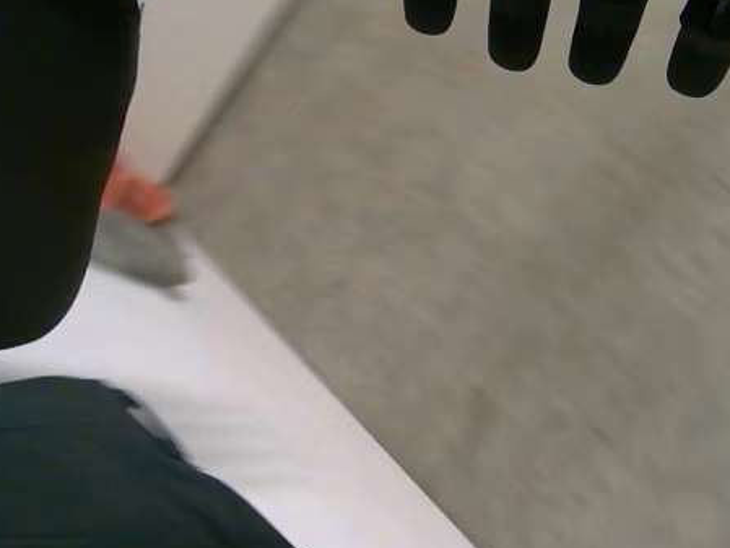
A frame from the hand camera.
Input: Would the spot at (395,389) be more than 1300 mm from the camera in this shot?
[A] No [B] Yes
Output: A
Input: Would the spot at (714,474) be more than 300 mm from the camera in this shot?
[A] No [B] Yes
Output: B
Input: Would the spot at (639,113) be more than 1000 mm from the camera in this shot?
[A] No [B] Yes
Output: A
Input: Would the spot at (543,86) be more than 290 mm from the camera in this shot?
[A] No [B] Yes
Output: B
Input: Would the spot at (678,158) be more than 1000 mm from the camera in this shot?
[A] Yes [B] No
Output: B
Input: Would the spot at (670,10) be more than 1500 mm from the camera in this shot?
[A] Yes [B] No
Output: B
